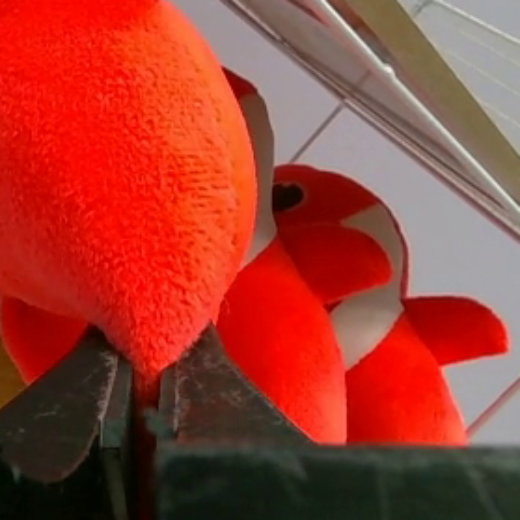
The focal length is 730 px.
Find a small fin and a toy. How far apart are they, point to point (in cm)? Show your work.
Small fin: at (461, 328), depth: about 31.7 cm
Toy: at (397, 338), depth: about 30.9 cm
Difference across the image: about 3.0 cm
Depth difference = 31.7 - 30.9 = 0.8 cm
Total distance = sqrt(difference across the image^2 + depth difference^2) = sqrt(3.0^2 + 0.8^2) = 3.1 cm
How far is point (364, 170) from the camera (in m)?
0.579
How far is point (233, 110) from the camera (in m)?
0.129
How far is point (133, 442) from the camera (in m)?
0.090
